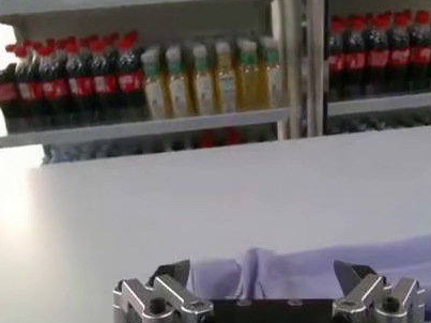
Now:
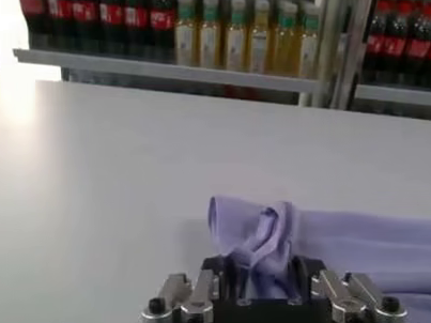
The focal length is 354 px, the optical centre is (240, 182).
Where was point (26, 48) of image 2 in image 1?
[4, 135]
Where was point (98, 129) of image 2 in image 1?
[81, 209]
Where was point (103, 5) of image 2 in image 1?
[72, 80]
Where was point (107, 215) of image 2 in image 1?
[98, 300]
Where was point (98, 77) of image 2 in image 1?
[80, 147]
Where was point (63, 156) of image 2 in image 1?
[49, 245]
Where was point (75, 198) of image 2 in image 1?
[64, 288]
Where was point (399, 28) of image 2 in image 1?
[356, 43]
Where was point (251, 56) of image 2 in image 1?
[222, 98]
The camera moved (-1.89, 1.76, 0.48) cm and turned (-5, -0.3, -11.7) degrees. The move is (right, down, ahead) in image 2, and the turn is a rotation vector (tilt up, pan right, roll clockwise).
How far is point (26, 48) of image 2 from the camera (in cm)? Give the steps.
Match in image 1: (4, 135)
Lens distortion: small
Corrected for the turn = (4, 135) rotated by (5, 0.3, 11.7) degrees = (19, 56)
Shift in y = 56 - 48 = 8 px, too small to triangulate
Estimated depth ≈ 102.7 cm
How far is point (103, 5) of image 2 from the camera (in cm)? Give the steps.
Match in image 1: (72, 80)
Lens distortion: small
Corrected for the turn = (72, 80) rotated by (5, 0.3, 11.7) degrees = (97, 13)
Shift in y = 13 - 5 = 8 px, too small to triangulate
Estimated depth ≈ 96.8 cm
